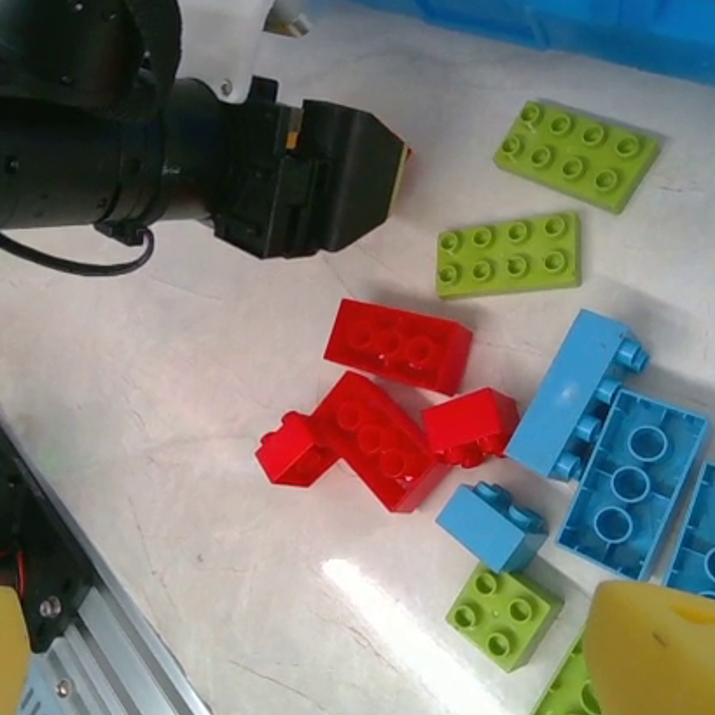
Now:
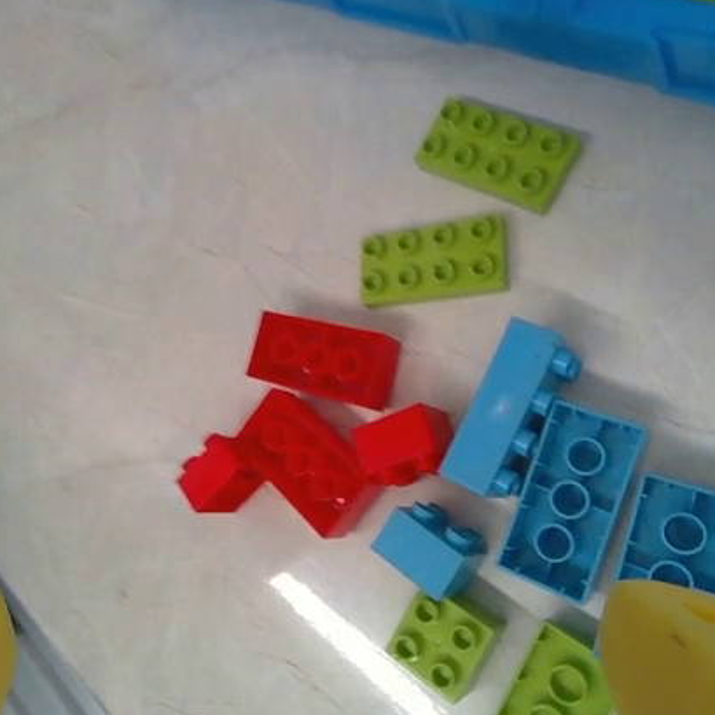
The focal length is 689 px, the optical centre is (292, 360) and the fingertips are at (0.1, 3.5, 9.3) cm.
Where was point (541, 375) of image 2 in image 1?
[607, 364]
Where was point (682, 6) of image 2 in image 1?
out of view
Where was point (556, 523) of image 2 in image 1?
[616, 506]
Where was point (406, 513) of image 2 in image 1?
[471, 490]
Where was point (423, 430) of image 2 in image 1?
[490, 414]
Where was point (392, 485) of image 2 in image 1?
[459, 465]
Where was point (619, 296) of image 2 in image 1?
[690, 292]
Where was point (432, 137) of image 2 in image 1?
[511, 138]
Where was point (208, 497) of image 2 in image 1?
[284, 470]
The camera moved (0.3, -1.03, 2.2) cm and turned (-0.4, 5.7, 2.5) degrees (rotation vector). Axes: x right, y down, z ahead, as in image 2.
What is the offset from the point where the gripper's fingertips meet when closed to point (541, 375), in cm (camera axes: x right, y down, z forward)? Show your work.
In image 1: (607, 364)
Lens distortion: small
Without the rotation = (607, 364) rotated by (0.4, -5.7, -2.5) degrees = (527, 347)
Shift in y = 347 − 375 = -28 px
Pixels from centre = 347 − 360 = -13 px
Depth = (focal length × move down − pixels from centre × move ahead) / shift = (689 × (-1.03) − (-13) × 2.2) / (-28) = (-709.67 − (-28.6)) / (-28) = -681.07 / (-28) = 24.3 cm
Right of the camera = (x − centre x) × depth / focal length = (541 − 292) × 24.3 / 689 = 8.8 cm
Down from the camera = (y − centre y) × depth / focal length = (375 − 360) × 24.3 / 689 = 0.5 cm
Offset = (right, down, depth) − fingertips = (8.8, 0.5, 24.3) − (0.1, 3.5, 9.3) = (8.7, -3.0, 15.0) cm
Between the fingers? no
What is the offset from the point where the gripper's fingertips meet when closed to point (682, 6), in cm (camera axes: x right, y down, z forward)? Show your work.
In image 1: out of view, so can't triangulate
Depth by eye ≈ 21.5 cm
Right of the camera ≈ 12.3 cm
Down from the camera ≈ -11.2 cm
Offset = (right, down, depth) − fingertips = (12.3, -11.2, 21.5) − (0.1, 3.5, 9.3) = (12.2, -14.7, 12.2) cm
Between the fingers? no
